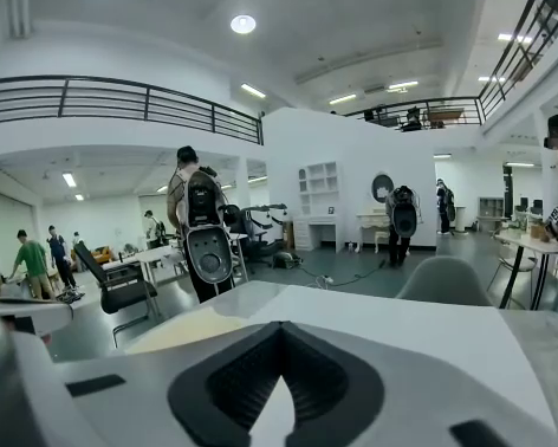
In this photo, of the surface at (228,101) and the pants at (185,331), the more distant one is the surface at (228,101).
Between the surface at (201,308) and the surface at (248,159), the one more in the foreground is the surface at (201,308).
Comparing the surface at (163,161) with the surface at (203,206), the nearer to the camera is the surface at (203,206).
The distance from the camera to the surface at (351,267) is 2.7 meters.
The surface at (440,168) is at a depth of 4.1 meters.
distance from the surface at (440,168) to the pants at (185,331) is roughly 6.6 meters
